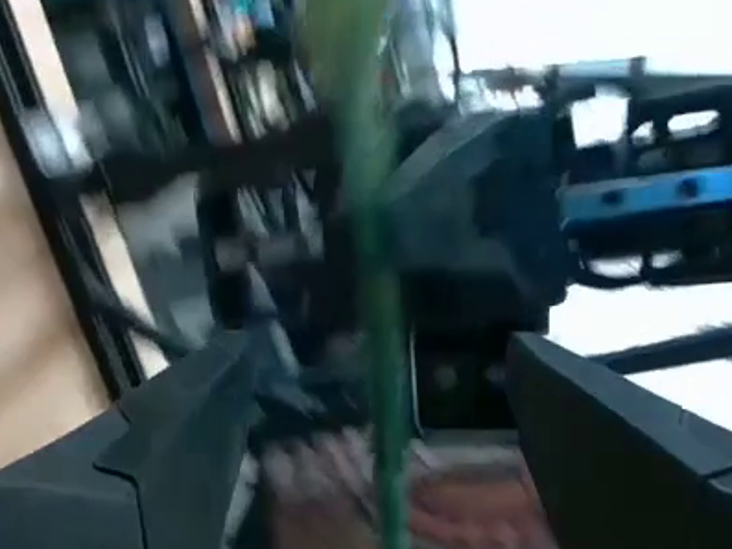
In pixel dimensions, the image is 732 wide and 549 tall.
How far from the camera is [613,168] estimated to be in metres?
0.182

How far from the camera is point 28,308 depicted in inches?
24.51

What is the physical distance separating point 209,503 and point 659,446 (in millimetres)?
56

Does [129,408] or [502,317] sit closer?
[129,408]

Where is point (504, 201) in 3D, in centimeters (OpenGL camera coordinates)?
(3.9, 2.1, -17.2)

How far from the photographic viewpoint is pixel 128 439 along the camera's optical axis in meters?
0.064

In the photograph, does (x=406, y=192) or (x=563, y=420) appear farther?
(x=406, y=192)

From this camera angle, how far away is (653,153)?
17.9 centimetres

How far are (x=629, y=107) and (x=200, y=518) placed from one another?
0.167 meters

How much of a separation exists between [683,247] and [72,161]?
732 millimetres

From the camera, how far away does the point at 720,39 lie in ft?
8.257

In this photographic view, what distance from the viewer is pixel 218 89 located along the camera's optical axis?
158.4 centimetres

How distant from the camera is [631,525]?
0.244 feet

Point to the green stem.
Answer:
(375, 293)

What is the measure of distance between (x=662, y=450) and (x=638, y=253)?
128mm

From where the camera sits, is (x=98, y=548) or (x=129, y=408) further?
(x=129, y=408)

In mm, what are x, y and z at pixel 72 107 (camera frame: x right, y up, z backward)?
(-394, 224, -773)

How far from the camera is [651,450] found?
0.069 m
